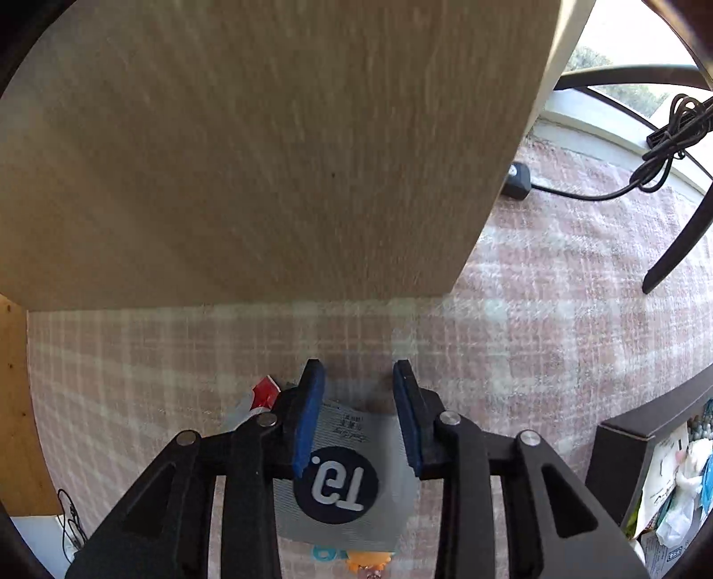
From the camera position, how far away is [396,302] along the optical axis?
0.14m

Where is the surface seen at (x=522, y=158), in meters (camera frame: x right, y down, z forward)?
(0.103, -0.087, 0.133)

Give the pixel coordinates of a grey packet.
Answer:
(343, 472)

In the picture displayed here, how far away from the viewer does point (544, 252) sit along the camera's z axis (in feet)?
0.41

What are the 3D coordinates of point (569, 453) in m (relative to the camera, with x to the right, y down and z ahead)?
(0.124, 0.091, 0.104)

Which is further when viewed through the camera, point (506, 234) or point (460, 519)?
point (506, 234)

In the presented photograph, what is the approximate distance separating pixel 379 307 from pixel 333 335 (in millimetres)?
29

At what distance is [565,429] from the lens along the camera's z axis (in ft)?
0.35

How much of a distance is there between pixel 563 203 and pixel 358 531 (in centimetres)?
22.3

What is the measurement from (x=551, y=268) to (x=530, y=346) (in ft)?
0.15

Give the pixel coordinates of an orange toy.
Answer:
(366, 559)

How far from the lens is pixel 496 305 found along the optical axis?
0.13 meters

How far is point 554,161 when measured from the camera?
126 millimetres

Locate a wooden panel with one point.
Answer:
(267, 147)

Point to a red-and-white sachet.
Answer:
[263, 393]

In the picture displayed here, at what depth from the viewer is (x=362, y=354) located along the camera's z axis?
0.473ft

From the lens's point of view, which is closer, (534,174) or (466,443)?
(466,443)

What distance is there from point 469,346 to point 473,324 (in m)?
0.01

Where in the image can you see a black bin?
(642, 463)

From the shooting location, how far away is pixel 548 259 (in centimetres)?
12.4

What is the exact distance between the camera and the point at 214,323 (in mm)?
148

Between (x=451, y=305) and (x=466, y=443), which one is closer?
(x=466, y=443)
